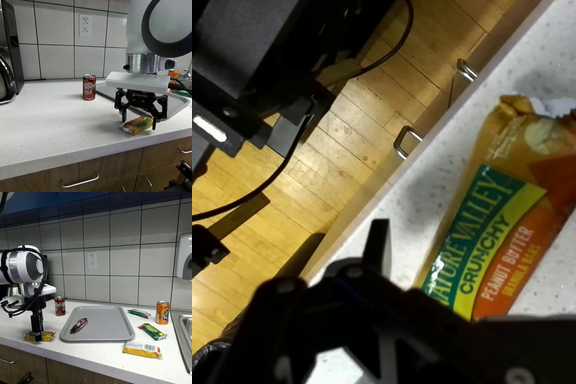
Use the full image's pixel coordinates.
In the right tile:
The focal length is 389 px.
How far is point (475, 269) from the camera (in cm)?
14.9
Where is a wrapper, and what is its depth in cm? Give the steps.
Position in the image: (536, 160)
Opposite edges: (465, 169), (560, 229)
Apparent size = sqrt((560 - 465)**2 + (229 - 169)**2) = 112 px
Real size ~ 4.0 cm
Distance = focal length * real size / apparent size = 389 * 4.0 / 112 = 13.9 cm
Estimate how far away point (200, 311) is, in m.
1.362
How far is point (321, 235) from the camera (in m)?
1.174
